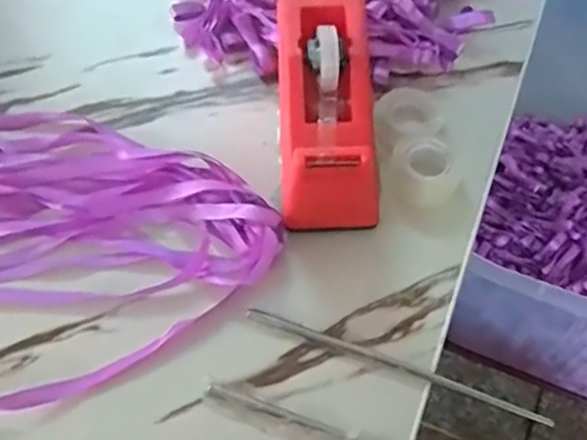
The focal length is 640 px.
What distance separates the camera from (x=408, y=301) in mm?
388

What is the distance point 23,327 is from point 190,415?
0.114 m

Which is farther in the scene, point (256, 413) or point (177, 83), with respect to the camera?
point (177, 83)

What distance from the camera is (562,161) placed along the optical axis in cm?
88.2

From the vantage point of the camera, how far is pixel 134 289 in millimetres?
397

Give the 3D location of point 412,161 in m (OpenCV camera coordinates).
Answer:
(0.081, -0.039, 0.430)

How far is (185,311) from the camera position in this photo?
1.263 ft

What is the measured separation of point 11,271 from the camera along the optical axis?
40.3 cm

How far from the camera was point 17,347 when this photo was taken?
378 mm

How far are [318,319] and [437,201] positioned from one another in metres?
0.117

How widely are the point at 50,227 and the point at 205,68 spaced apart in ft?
0.553

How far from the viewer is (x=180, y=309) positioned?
0.387 m

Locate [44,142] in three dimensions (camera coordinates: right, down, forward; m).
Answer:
(-0.169, -0.053, 0.450)

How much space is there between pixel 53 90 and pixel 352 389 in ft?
1.018

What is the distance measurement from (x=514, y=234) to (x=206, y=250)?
497 mm

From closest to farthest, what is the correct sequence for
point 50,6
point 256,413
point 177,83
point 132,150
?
point 256,413, point 132,150, point 177,83, point 50,6

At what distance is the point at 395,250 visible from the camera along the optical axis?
0.411m

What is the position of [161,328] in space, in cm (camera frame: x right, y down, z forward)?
(-7.8, 6.4, 38.0)

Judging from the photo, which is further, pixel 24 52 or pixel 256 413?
pixel 24 52

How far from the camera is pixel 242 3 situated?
0.490 metres

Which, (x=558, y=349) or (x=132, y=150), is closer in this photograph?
(x=132, y=150)

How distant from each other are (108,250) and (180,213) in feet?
0.166

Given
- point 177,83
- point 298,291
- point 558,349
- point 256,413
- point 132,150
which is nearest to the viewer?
point 256,413
